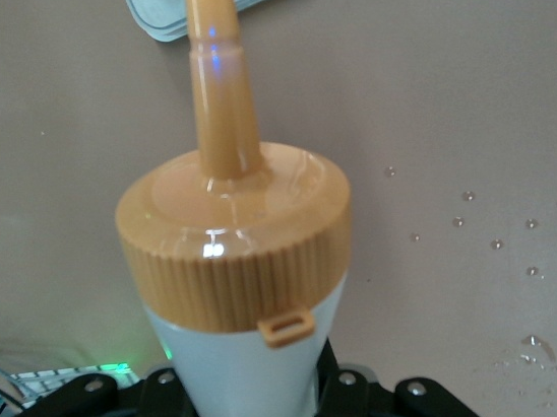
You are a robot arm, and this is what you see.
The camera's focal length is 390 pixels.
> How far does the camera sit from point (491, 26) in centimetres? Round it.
28 centimetres
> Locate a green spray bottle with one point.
not in frame
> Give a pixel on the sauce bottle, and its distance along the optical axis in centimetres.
(234, 253), 7 centimetres
